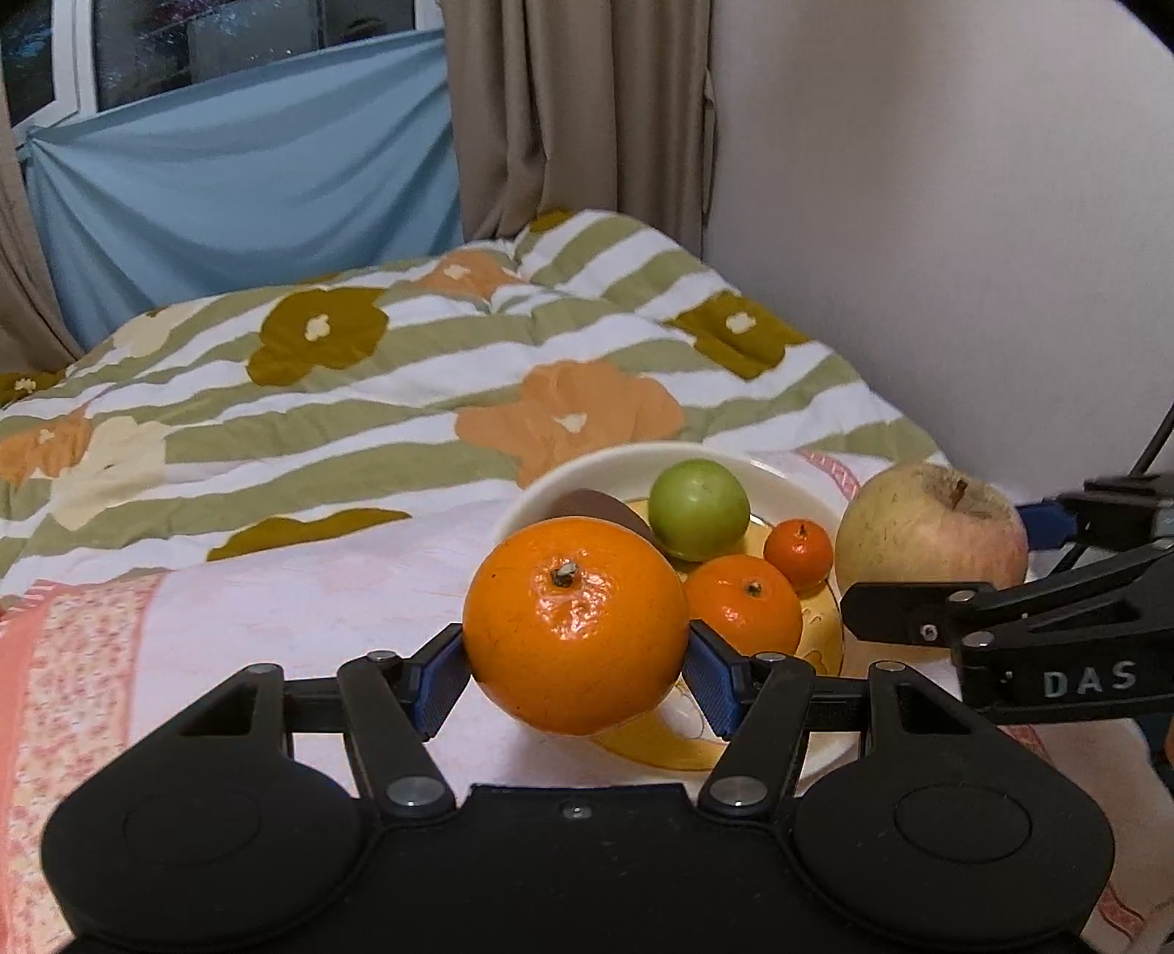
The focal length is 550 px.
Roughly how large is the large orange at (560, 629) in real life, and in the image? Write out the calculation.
True size ≈ 5.8 cm
Opposite edges: (467, 654), (685, 596)
Apparent size = √((685 - 467)² + (654 - 596)²) = 226 px
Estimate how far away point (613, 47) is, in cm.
88.9
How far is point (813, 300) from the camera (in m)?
1.020
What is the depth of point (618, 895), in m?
0.043
